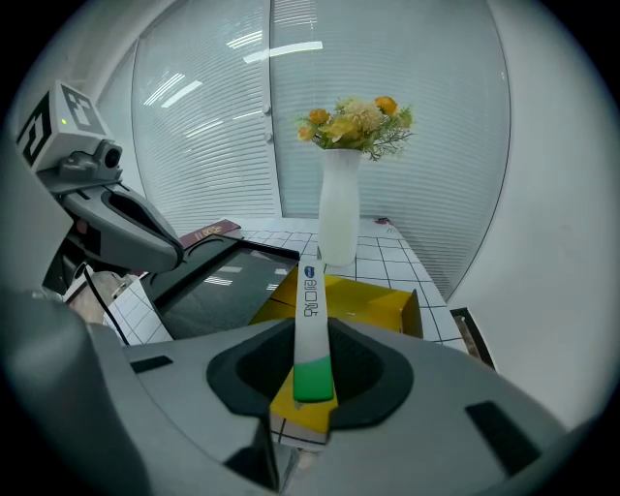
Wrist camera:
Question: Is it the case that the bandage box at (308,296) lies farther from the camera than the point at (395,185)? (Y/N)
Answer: N

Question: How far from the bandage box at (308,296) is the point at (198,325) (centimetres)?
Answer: ~15.2 centimeters

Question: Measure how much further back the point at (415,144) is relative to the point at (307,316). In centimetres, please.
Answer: ~31.9 centimeters

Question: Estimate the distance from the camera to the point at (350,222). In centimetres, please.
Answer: ~27.9 centimeters

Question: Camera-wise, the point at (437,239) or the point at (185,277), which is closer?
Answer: the point at (185,277)

